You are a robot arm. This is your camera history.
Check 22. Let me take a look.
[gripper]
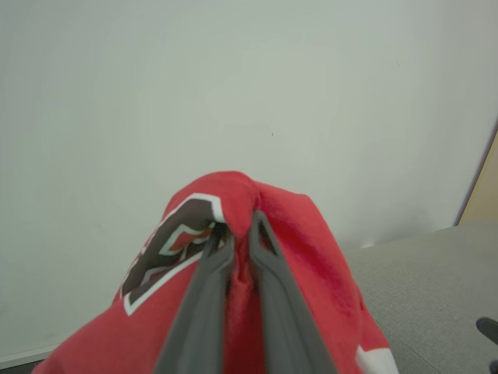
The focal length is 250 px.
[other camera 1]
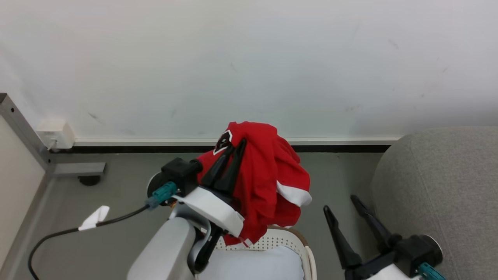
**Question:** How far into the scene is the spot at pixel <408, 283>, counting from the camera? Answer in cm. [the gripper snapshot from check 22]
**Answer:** 52.4

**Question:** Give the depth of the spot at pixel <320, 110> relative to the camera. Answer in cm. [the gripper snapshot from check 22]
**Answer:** 73.8

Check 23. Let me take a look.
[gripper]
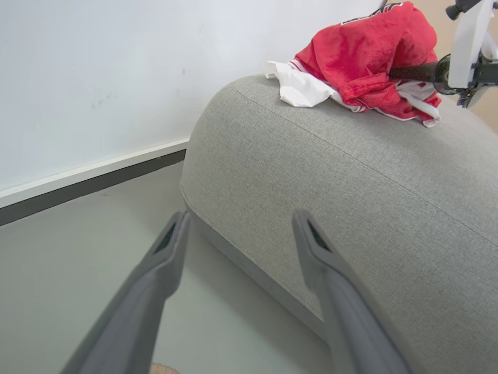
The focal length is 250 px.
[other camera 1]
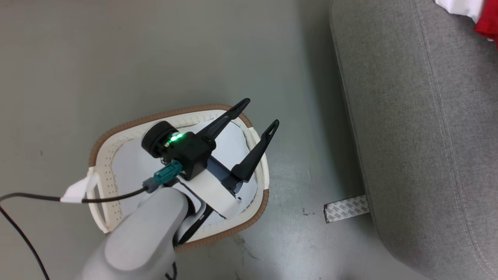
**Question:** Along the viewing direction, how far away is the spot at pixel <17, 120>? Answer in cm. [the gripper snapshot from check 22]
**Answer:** 41.0

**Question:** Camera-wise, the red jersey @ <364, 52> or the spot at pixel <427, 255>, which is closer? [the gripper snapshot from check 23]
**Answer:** spot at pixel <427, 255>

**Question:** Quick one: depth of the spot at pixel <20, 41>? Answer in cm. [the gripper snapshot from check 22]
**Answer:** 38.4

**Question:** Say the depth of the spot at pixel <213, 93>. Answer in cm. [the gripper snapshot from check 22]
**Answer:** 57.2

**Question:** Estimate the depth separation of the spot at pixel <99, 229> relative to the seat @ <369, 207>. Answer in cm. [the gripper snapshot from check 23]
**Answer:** 19.2

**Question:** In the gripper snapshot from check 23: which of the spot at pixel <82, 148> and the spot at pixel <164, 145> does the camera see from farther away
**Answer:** spot at pixel <164, 145>

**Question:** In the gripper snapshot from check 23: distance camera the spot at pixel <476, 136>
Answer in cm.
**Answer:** 40.6

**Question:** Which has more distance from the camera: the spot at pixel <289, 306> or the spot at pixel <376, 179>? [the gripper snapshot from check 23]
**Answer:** spot at pixel <289, 306>

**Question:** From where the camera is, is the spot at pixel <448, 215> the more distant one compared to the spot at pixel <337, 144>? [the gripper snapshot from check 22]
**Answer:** Yep.

